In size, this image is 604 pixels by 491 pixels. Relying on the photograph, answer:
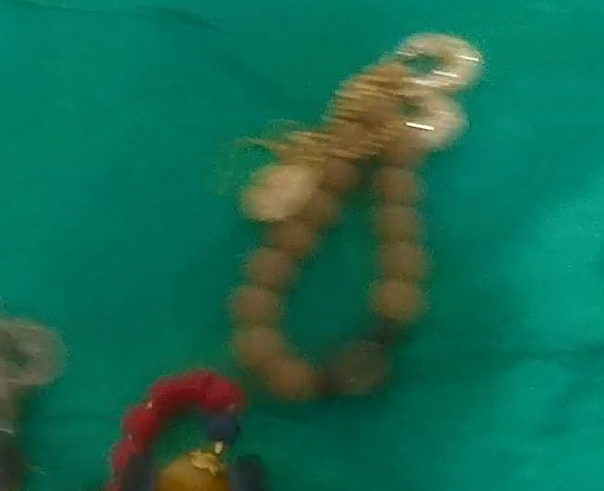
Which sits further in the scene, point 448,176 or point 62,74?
point 62,74

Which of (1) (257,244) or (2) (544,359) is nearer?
(2) (544,359)

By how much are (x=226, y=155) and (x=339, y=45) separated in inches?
2.23

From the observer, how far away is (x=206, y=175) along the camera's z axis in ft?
0.560

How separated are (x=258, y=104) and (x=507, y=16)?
0.096 m

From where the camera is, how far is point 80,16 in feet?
0.720

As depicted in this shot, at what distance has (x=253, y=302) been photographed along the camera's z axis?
0.474ft

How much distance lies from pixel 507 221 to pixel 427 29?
3.02 inches

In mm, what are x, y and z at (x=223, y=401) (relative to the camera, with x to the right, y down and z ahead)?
(-19, 38, 134)

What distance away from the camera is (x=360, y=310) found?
0.145m

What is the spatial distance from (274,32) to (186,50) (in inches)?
1.28

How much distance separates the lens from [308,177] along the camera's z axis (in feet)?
0.507

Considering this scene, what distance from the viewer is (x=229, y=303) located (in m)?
0.152

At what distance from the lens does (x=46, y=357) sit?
149mm

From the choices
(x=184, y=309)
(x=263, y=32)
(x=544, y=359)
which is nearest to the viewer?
(x=544, y=359)

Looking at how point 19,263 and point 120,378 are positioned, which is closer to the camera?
point 120,378

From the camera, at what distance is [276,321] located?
14.4cm

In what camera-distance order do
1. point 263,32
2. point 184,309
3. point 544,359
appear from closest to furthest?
point 544,359 < point 184,309 < point 263,32

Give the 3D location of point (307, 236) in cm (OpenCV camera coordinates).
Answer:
(0.2, -0.2, 15.2)

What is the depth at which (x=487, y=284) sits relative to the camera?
0.470 feet

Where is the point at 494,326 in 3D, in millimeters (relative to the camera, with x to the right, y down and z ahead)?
(49, 19, 138)

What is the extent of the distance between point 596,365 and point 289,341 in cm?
8.0

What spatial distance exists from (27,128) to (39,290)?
70 millimetres
